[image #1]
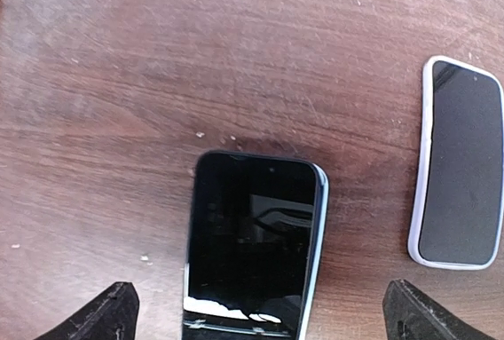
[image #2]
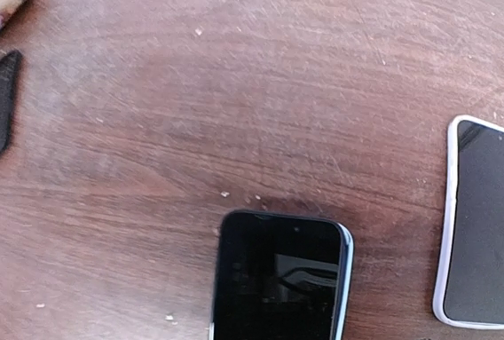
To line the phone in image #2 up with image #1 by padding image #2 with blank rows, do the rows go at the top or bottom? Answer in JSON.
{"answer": "bottom"}
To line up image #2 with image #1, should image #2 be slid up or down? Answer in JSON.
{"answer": "up"}
